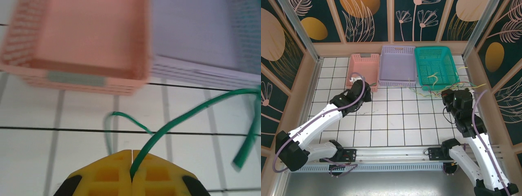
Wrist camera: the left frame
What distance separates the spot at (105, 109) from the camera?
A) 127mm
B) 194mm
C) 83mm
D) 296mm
D)
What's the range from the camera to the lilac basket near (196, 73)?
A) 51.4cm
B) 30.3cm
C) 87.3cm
B)
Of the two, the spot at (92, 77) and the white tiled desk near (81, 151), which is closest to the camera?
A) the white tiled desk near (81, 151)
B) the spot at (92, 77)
B)
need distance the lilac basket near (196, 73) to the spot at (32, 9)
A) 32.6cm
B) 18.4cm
A)
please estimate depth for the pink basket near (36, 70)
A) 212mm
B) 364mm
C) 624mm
A)
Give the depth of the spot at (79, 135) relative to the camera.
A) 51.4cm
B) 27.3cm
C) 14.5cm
B)
